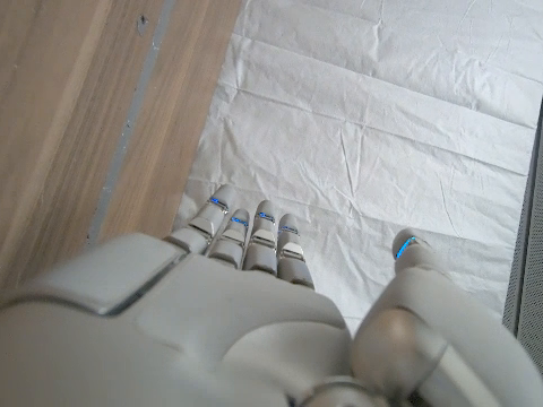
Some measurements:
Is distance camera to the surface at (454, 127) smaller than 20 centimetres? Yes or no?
No.
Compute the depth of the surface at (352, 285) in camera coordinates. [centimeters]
The z-distance from the camera to the surface at (352, 285) is 53.0 centimetres.
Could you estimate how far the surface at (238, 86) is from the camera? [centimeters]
The camera is separated from the surface at (238, 86) by 55.6 centimetres.
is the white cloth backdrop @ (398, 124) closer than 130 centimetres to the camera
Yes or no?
Yes.
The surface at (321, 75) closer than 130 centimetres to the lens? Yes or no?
Yes.
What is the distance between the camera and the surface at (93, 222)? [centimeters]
The distance between the lens and the surface at (93, 222) is 25.6 centimetres.
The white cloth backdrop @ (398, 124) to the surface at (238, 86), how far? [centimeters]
In the real scene, the white cloth backdrop @ (398, 124) and the surface at (238, 86) are separated by 38.0 centimetres, point to point.
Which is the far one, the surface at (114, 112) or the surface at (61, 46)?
In terms of distance to the camera, between the surface at (114, 112) and the surface at (61, 46) the larger belongs to the surface at (114, 112).
